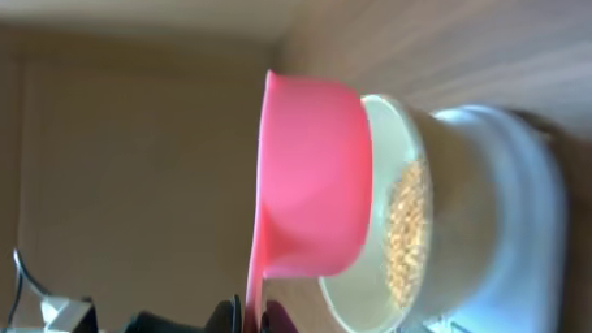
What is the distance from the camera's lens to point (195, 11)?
0.87 metres

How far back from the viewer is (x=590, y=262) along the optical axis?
25.3 centimetres

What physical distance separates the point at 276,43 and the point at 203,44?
7.26 inches

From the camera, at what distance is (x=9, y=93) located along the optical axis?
37.19 inches

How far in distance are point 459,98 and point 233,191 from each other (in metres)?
0.77

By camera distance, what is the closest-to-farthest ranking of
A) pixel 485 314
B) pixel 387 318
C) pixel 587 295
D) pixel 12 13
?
pixel 587 295 < pixel 485 314 < pixel 387 318 < pixel 12 13

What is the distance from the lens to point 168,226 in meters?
1.04

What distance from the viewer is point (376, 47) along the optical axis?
1.736 feet

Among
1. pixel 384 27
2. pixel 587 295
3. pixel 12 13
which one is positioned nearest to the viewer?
pixel 587 295

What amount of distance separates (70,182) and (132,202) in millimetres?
156

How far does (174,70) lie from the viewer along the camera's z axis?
1.03 metres

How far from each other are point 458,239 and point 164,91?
3.023 feet

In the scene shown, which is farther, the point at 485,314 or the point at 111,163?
the point at 111,163

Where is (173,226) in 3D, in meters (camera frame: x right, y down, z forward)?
(-0.309, 0.153, 1.039)

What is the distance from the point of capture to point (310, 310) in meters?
0.68

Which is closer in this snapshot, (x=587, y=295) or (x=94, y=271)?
(x=587, y=295)

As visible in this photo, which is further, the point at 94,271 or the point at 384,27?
the point at 94,271

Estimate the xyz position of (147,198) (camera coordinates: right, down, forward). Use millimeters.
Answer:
(-372, 80, 1024)

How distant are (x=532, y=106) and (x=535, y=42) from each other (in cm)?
4.4

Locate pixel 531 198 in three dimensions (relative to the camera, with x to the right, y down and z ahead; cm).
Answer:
(13.8, 1.9, 26.3)

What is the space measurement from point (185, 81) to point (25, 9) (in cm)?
39.5

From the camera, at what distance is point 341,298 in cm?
34.0

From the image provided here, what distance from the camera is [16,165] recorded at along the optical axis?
0.95 m
